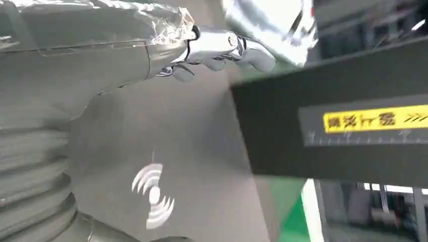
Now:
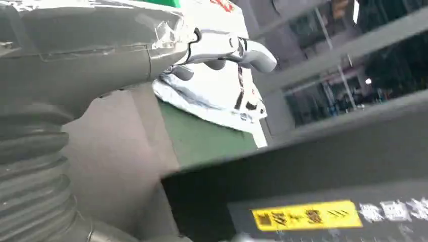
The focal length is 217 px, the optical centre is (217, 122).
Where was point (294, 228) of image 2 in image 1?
[364, 129]
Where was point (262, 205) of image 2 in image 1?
[333, 109]
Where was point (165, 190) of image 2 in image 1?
[233, 96]
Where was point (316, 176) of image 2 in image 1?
[402, 82]
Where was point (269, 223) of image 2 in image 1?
[338, 125]
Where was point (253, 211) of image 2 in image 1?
[324, 115]
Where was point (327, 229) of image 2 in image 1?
[398, 129]
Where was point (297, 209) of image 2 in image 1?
[371, 113]
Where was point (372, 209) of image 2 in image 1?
out of view
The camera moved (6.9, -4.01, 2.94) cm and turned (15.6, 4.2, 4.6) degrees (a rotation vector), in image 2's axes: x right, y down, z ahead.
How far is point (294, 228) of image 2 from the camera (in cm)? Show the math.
In image 1: (364, 129)
Lens distortion: small
With the camera's turn undone = (364, 129) rotated by (-15.6, -4.2, -4.6) degrees = (349, 177)
Shift in x = 349 - 294 = 55 px
Pixels from centre = 349 - 217 = 132 px
Depth = (focal length × move right - pixels from centre × move ahead) / shift = (217 × 6.9 - 132 × 2.94) / 55 = (1497.3 - 388.08) / 55 = 1109.22 / 55 = 20.2 cm
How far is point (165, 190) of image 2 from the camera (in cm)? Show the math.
In image 1: (233, 96)
Lens distortion: small
With the camera's turn undone = (233, 96) rotated by (-15.6, -4.2, -4.6) degrees = (217, 155)
Shift in x = 217 - 165 = 52 px
Pixels from centre = 217 - 217 = 0 px
Depth = (focal length × move right - pixels from centre × move ahead) / shift = (217 × 6.9 - 0 × 2.94) / 52 = (1497.3 - 0) / 52 = 1497.3 / 52 = 28.8 cm
